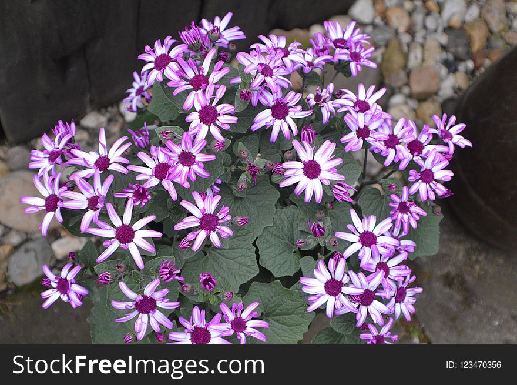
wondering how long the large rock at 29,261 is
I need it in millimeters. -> Roughly 59 millimeters at its longest.
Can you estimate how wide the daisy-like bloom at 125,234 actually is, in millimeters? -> Probably around 51 millimeters.
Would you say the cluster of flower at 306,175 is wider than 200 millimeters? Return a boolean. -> True
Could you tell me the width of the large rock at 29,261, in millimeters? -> I'd put it at 39 millimeters.
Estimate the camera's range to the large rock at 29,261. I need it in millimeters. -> It's 832 millimeters away.
